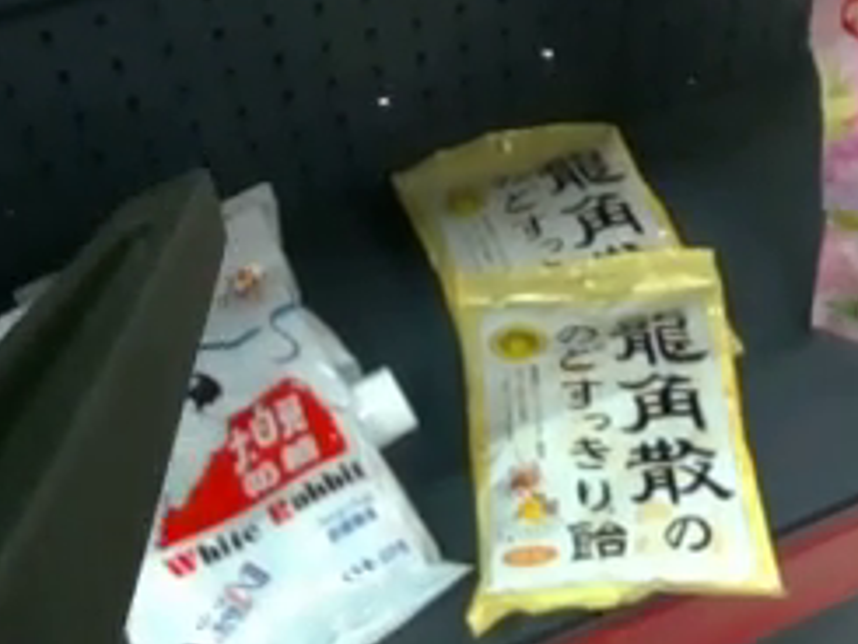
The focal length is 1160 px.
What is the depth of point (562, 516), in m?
0.494
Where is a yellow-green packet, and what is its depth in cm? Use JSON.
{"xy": [614, 484], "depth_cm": 50.4}
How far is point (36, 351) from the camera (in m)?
0.097
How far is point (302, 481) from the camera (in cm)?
49.0
